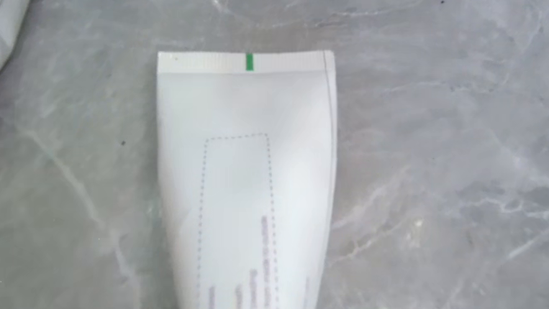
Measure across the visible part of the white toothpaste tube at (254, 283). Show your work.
Actual size ~ 3.3 cm
Endpoints: (176, 284), (320, 283)
Size in pixels = sqrt((320 - 176)**2 + (284 - 283)**2) = 144 px
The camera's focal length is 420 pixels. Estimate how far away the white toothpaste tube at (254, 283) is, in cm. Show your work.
Depth = focal length * actual size / size in pixels = 420 * 3.3 / 144 = 9.6 cm
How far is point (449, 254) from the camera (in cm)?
11.3
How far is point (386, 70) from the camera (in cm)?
13.3
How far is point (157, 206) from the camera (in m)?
0.11
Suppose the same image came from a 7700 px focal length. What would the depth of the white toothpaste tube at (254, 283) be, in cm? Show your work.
Depth = focal length * actual size / size in pixels = 7700 * 3.3 / 144 = 176.5 cm
